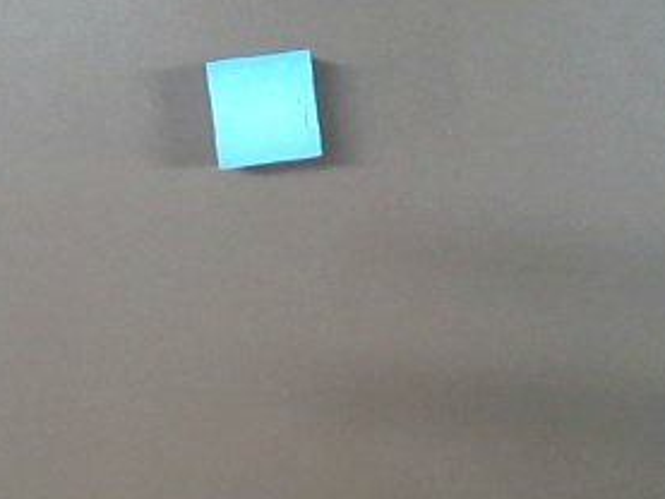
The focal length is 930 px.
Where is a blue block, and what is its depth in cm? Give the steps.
Location: (262, 94)
Opposite edges: (257, 55), (271, 162)
Span in the image = sqrt((271 - 257)^2 + (162 - 55)^2) = 108 px
Actual span: about 6.0 cm
Depth = focal length * actual span / span in the image = 930 * 6.0 / 108 = 51.7 cm
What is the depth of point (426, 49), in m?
0.57
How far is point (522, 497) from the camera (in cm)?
61.9
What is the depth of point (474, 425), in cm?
61.2
